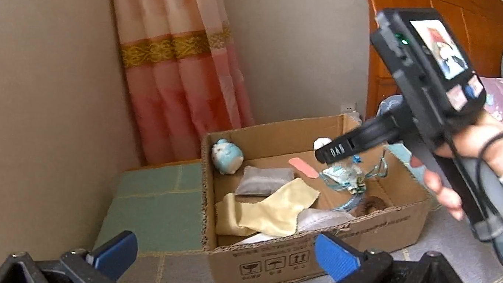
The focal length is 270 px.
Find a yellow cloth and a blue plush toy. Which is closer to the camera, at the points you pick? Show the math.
Yellow cloth: at (273, 216), depth ≈ 32.5 cm
Blue plush toy: at (226, 155), depth ≈ 41.7 cm
Depths: 32.5 < 41.7
Answer: yellow cloth
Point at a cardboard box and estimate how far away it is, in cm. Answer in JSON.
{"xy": [285, 259], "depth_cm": 25.1}
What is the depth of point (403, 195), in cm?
29.6
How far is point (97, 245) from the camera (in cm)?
35.7
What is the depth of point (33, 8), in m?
0.261
